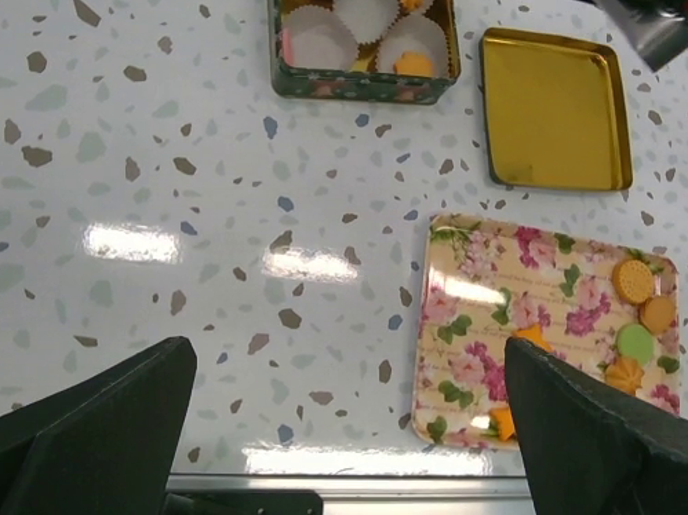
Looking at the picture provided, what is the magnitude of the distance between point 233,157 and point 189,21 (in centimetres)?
13.4

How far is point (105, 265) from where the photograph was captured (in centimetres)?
44.6

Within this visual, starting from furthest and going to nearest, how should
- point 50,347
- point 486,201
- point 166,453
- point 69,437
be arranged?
point 486,201 → point 50,347 → point 166,453 → point 69,437

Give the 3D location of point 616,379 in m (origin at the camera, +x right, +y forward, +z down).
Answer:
(0.275, 0.523, 0.123)

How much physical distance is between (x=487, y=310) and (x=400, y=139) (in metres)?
0.187

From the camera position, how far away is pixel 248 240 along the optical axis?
0.476m

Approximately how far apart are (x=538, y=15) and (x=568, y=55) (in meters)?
0.057

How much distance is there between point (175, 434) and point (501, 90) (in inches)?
20.75

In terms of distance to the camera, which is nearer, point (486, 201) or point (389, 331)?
point (389, 331)

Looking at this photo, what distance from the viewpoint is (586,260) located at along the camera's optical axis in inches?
21.71

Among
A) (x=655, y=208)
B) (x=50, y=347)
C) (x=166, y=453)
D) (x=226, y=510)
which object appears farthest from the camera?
(x=655, y=208)

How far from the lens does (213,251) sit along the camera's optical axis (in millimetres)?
467

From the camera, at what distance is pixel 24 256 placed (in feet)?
1.420

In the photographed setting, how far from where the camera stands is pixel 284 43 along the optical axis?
46.4cm

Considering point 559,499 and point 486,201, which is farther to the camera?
point 486,201

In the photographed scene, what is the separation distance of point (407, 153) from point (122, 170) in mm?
258

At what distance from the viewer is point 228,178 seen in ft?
1.577

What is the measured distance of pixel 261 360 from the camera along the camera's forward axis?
0.461m

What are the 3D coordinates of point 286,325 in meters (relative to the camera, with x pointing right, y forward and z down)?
(-0.050, 0.471, 0.059)

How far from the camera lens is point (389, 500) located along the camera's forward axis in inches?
18.28

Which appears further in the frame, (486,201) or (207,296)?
(486,201)

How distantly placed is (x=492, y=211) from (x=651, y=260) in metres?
0.193

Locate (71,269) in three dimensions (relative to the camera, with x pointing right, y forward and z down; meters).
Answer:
(-0.217, 0.439, 0.009)
